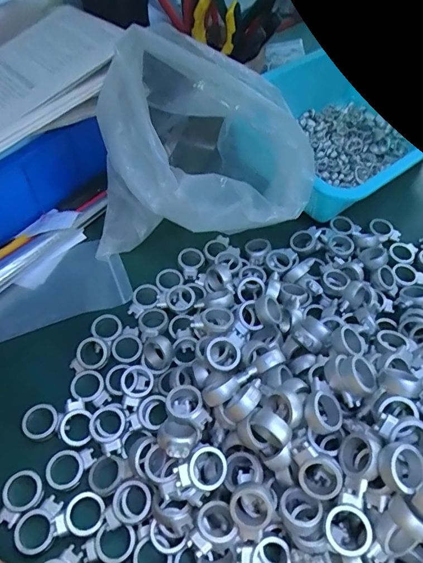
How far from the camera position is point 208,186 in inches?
12.29

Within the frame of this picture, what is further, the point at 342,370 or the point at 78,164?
the point at 78,164

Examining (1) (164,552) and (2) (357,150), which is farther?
(2) (357,150)

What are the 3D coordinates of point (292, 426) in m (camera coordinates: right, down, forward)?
(0.051, 0.090, 0.253)

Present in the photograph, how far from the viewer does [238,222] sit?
0.34 metres

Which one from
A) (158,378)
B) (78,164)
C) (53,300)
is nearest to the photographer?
(158,378)

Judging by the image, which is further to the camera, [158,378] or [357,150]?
[357,150]

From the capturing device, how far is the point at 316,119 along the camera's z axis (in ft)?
1.67

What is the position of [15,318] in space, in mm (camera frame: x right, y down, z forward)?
(-173, 32, 360)

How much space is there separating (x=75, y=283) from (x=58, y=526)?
19.6 centimetres

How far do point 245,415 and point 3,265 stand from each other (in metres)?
0.26

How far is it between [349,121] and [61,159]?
14.04 inches

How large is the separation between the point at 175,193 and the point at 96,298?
0.475 feet

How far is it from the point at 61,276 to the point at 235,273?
16.4 centimetres

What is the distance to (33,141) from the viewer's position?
0.35m

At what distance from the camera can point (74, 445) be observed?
0.30 m

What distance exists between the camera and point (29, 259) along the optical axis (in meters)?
0.38

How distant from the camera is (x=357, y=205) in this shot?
0.45 meters

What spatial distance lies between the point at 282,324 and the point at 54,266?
22.2 cm

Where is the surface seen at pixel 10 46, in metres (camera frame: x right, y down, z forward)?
(-0.179, -0.210, 0.364)

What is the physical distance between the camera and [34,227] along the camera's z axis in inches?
15.97

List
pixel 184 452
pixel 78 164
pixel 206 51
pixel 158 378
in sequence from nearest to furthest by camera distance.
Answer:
pixel 184 452 → pixel 206 51 → pixel 158 378 → pixel 78 164

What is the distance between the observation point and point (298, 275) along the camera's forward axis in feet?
1.23
